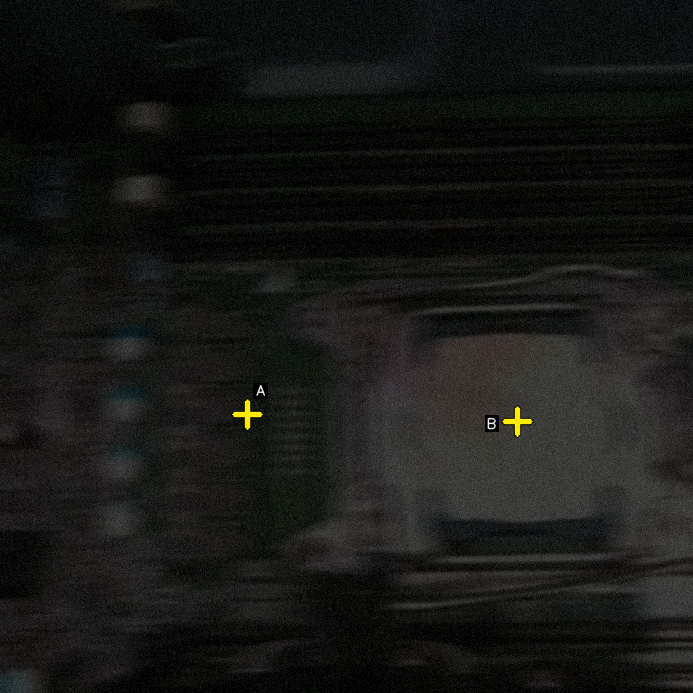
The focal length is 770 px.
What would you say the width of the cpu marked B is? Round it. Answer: 5 cm
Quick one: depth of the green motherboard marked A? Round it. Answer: 19 cm
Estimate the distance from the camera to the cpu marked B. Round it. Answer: 18 cm
